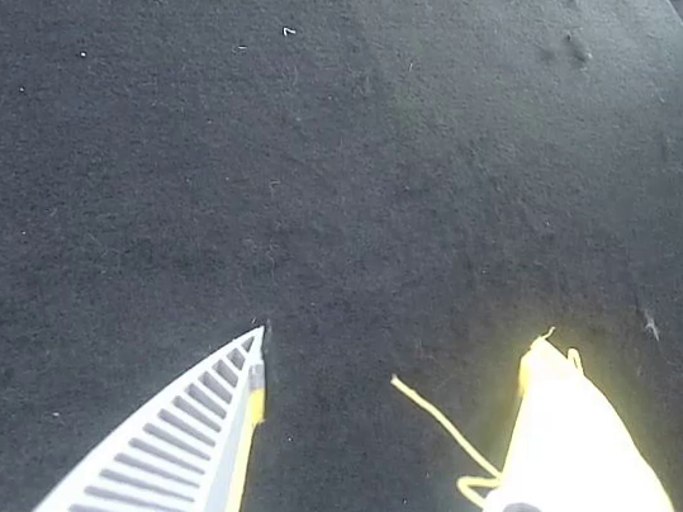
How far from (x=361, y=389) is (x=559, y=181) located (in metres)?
0.17

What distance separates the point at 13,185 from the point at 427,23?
0.24 metres

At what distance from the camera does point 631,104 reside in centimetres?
37.3

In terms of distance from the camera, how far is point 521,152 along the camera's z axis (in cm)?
31.4

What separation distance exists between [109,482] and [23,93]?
0.635 feet

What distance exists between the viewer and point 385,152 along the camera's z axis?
0.919 feet

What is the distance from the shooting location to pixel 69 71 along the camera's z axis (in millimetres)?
238

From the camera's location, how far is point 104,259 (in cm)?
21.0

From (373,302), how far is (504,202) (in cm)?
9.9

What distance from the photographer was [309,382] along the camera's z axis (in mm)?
218

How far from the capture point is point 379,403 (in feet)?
0.74

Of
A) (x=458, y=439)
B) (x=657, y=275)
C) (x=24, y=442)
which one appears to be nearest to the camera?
(x=24, y=442)

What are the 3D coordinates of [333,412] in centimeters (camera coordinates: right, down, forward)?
(-0.3, 5.9, 21.7)

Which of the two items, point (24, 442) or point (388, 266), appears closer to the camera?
point (24, 442)

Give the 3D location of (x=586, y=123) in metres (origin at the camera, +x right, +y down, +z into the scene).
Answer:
(0.146, -0.079, 0.347)

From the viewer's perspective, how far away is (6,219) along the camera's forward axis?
204 mm

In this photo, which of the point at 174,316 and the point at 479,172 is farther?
the point at 479,172

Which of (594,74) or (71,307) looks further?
(594,74)

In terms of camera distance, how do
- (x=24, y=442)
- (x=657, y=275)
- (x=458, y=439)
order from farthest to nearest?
1. (x=657, y=275)
2. (x=458, y=439)
3. (x=24, y=442)

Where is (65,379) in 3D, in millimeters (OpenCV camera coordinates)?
(-91, 41, 190)

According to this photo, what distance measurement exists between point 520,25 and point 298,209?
0.22 m

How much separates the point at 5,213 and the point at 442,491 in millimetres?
190

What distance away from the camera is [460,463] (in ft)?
0.74
